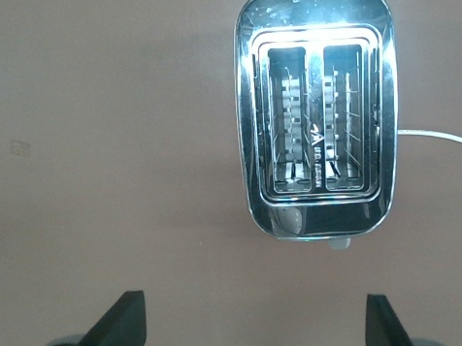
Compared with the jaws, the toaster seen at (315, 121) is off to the right.
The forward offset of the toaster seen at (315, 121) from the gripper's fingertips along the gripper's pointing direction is 21.0 cm.
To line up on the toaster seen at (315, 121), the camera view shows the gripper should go up.
